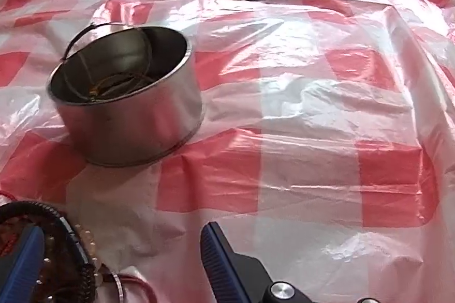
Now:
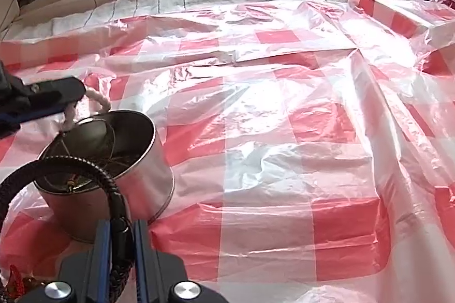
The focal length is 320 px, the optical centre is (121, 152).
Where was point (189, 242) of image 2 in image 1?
[225, 169]
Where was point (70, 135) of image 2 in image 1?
[90, 50]
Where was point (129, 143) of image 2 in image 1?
[156, 63]
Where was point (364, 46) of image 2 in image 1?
[397, 7]
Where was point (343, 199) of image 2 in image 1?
[386, 143]
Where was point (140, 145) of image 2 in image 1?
[167, 67]
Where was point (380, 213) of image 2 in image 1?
[423, 164]
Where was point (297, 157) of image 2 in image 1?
[338, 93]
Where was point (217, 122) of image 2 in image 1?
[250, 52]
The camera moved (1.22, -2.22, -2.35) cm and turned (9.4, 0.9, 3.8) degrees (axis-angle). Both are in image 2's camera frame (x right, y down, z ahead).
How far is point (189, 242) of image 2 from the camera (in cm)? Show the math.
Same point in image 1: (225, 169)
Lens distortion: too large to triangulate
Estimated depth: about 17.9 cm
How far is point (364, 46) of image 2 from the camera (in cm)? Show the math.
Same point in image 1: (397, 7)
Lens distortion: too large to triangulate
Estimated depth: about 30.6 cm
